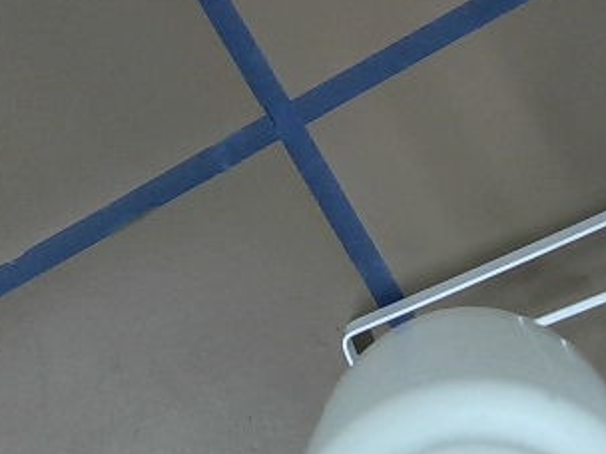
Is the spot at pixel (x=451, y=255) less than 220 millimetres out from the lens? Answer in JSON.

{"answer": false}

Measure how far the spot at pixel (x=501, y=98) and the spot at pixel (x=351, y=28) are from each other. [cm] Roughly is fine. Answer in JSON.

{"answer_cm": 6}

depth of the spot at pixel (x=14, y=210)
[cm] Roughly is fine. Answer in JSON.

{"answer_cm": 35}

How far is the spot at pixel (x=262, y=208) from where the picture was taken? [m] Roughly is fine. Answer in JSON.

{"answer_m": 0.34}

